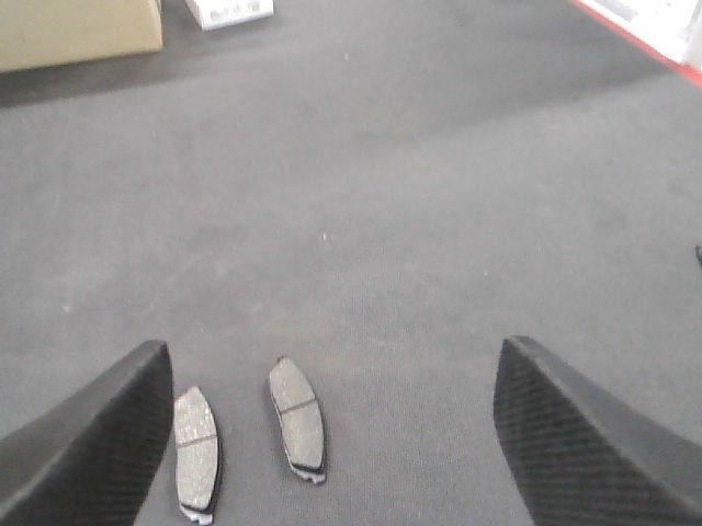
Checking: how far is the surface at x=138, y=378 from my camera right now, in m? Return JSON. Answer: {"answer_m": 0.107}
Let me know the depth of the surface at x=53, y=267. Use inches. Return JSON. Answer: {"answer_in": 23.6}
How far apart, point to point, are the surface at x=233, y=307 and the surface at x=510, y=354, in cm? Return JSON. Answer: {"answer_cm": 45.7}
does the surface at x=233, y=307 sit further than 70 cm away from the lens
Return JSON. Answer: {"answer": false}
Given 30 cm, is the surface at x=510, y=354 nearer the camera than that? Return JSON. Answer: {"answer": true}
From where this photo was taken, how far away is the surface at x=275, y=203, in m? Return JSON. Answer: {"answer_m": 0.659}
